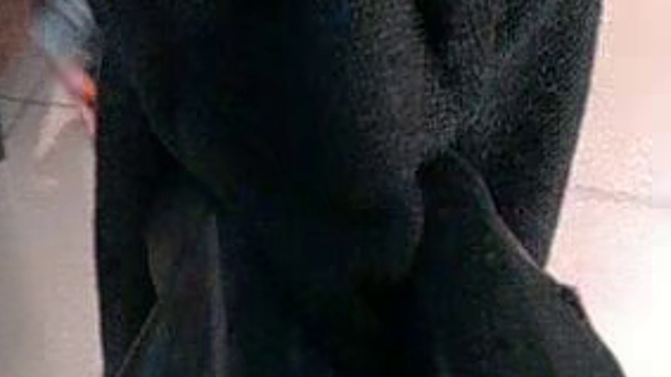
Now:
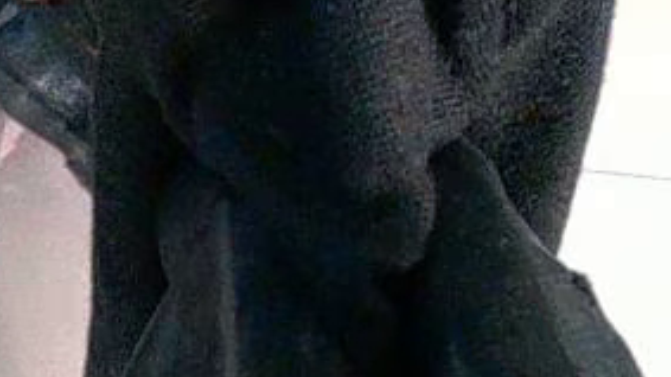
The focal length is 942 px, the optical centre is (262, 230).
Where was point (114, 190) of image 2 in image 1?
on the gripper
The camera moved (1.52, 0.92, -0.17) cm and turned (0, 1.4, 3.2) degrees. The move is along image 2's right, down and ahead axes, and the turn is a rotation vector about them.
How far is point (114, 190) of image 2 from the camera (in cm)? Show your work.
Same point in image 1: it moves with the camera, so can't triangulate
Depth ≈ 9.3 cm
